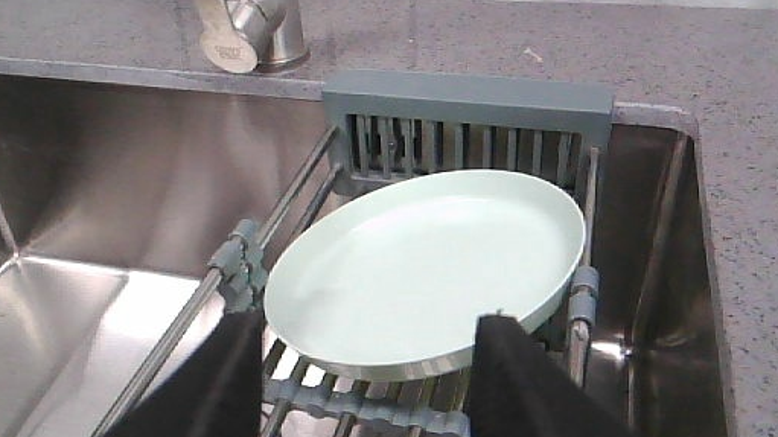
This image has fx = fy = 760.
Distance of the plate near (419, 258) from the gripper fingertips (millimeters)? Roughly is fine. Spell it out.
three hundred thirty-eight millimetres

